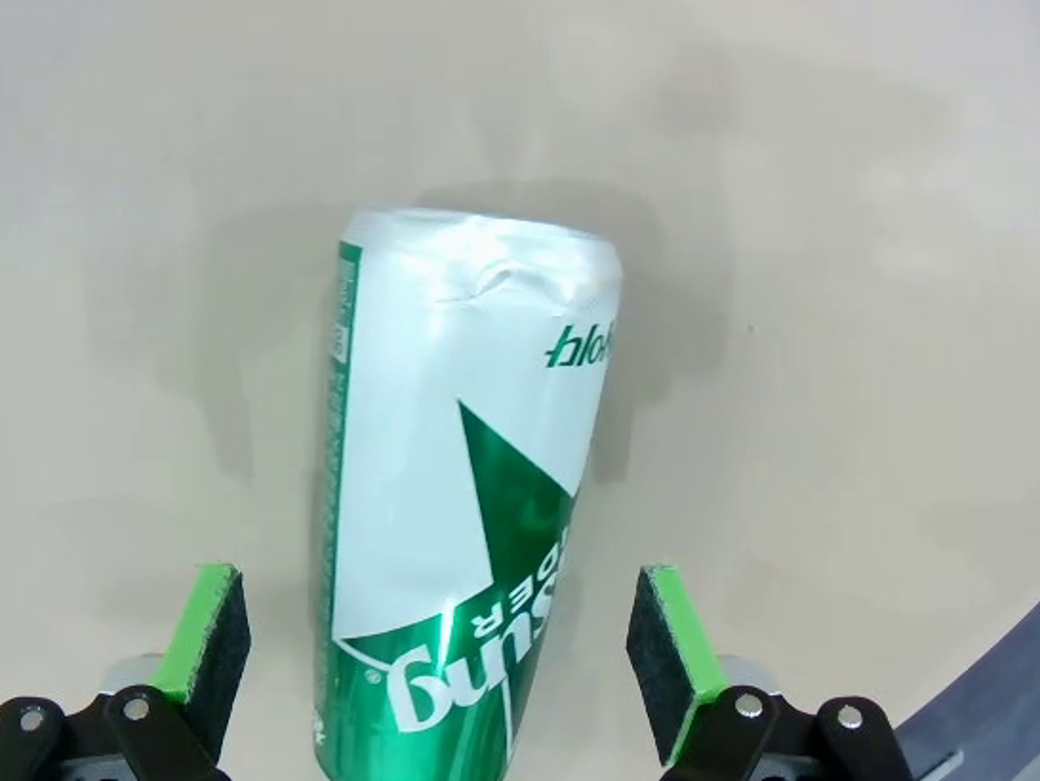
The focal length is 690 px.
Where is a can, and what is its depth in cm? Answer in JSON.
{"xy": [473, 341], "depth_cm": 10.7}
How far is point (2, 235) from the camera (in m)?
0.146
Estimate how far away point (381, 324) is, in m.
0.110
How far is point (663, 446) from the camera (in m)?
0.169
